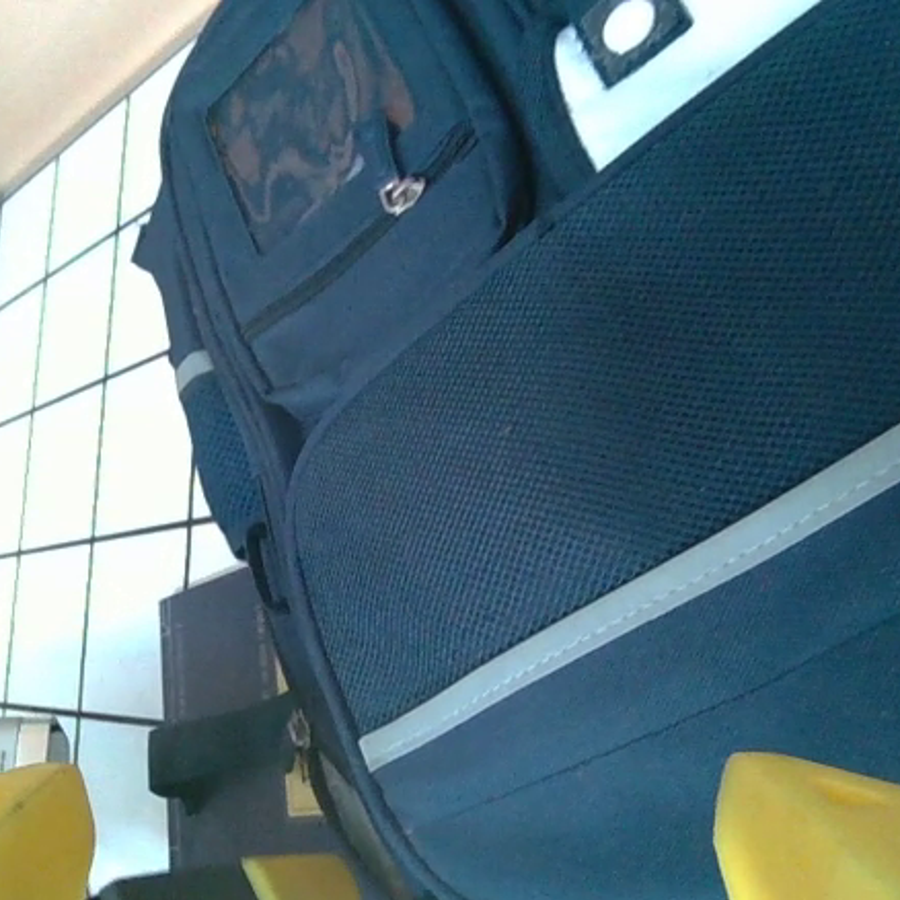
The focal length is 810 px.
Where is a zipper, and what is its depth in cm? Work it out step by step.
Pixel: (399, 194)
Opposite edges: (258, 336), (469, 125)
Span in the image = √((469 − 258)² + (336 − 125)²) = 298 px
True span ≈ 10.0 cm
Distance from the camera = focal length × true span ÷ span in the image = 810 × 10.0 ÷ 298 = 27.2 cm
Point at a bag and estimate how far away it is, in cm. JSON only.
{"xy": [668, 492], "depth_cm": 17.2}
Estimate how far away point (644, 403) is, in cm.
17.8
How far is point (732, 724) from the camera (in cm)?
15.6
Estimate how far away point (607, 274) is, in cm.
19.0
